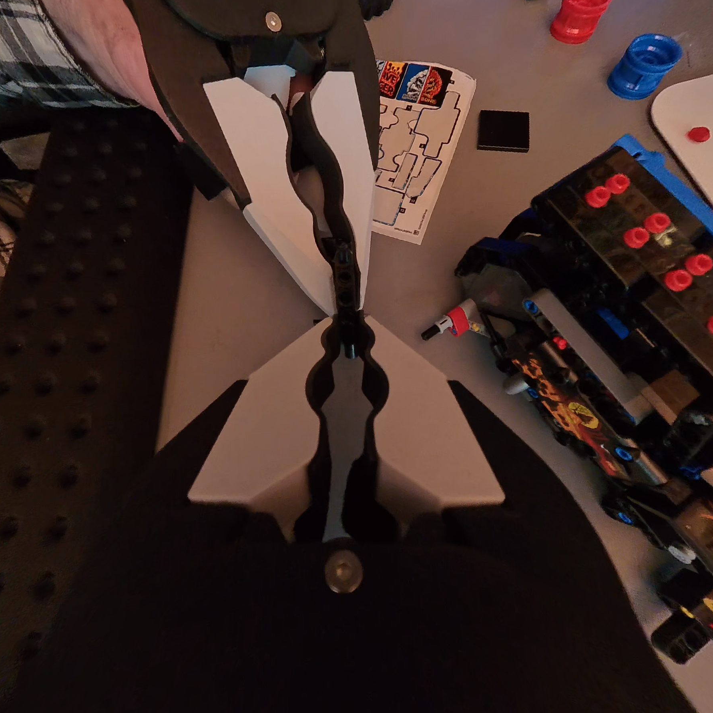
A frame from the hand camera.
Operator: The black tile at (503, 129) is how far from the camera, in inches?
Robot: 8
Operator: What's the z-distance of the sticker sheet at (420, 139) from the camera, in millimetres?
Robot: 219
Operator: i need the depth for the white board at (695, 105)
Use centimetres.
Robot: 21
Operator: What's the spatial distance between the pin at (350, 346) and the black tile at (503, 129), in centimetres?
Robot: 19
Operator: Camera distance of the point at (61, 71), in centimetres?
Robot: 17
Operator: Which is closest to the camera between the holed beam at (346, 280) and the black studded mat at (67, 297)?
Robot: holed beam
